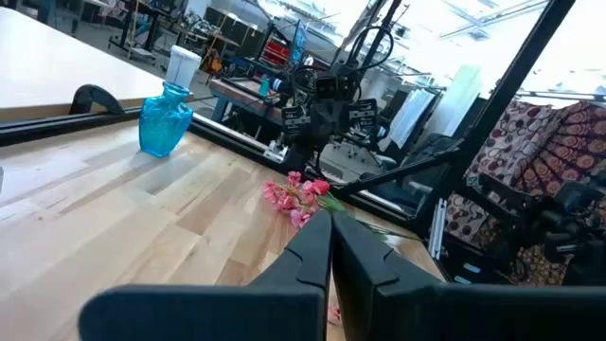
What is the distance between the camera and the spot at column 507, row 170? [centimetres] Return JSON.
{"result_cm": 271.5}
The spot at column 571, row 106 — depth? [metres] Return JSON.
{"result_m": 2.343}
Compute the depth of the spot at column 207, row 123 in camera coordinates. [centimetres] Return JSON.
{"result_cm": 80.3}
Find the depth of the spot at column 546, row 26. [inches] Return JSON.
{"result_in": 25.4}
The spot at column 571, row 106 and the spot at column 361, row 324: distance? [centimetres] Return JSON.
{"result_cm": 310.6}
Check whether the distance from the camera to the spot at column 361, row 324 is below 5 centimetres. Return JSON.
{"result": false}
